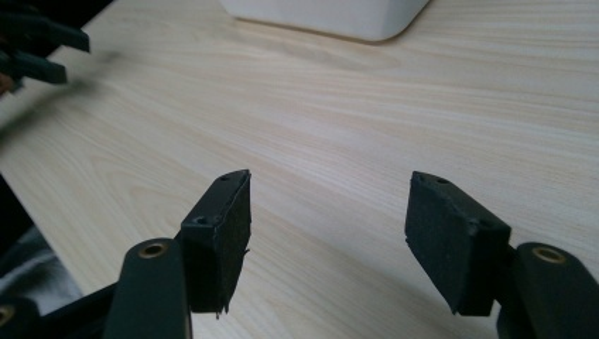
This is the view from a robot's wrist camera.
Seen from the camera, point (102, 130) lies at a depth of three hundred eighteen millimetres.
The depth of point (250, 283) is one hundred sixty-two millimetres.
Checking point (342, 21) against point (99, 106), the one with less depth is point (342, 21).
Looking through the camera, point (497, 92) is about one hundred sixty-nine millimetres away.
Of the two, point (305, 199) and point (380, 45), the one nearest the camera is point (305, 199).
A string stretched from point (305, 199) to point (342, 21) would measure one hundred forty-five millimetres.
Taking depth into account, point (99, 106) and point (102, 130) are fifty-two millimetres apart.
